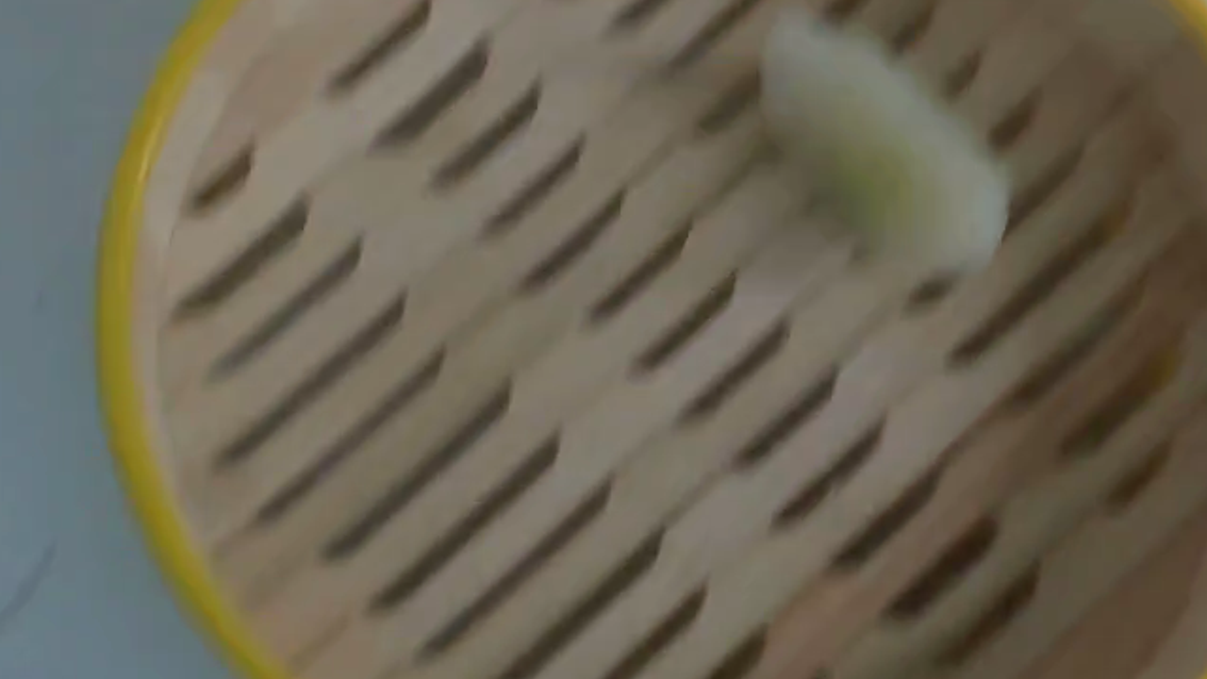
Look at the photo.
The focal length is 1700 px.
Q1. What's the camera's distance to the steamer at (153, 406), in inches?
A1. The depth is 12.3in.

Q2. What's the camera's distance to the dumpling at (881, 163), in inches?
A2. The depth is 13.5in.

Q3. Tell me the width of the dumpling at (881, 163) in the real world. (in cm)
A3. My estimate is 3.1cm.

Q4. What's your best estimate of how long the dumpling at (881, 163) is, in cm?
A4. 6.4cm.

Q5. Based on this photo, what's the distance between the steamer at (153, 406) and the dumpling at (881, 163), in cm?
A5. roughly 15.3cm

